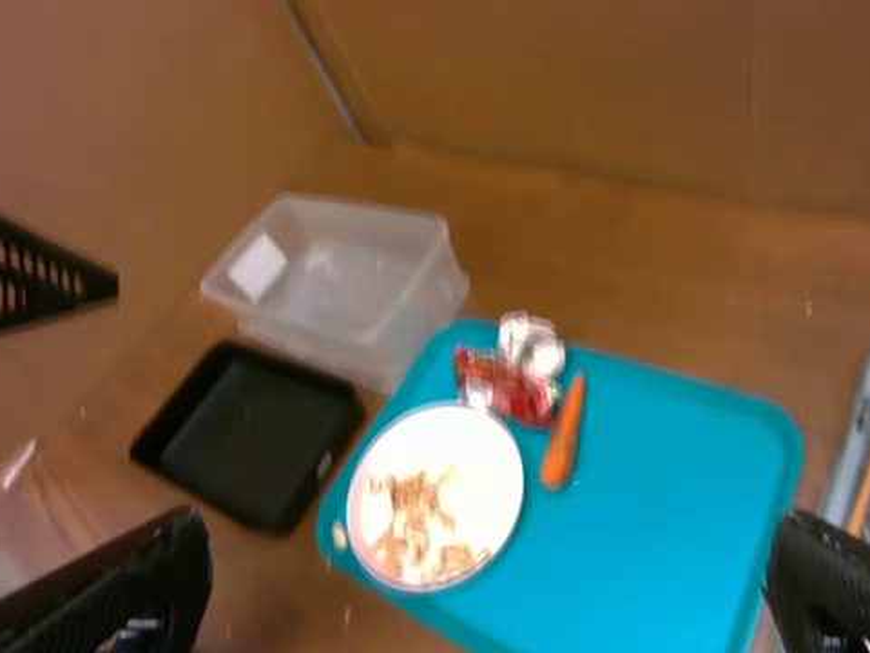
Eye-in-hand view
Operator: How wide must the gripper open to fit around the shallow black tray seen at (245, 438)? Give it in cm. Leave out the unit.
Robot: 18.8
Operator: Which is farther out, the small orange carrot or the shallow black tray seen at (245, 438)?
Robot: shallow black tray
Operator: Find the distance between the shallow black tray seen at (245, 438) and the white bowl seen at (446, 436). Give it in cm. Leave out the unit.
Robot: 27.7
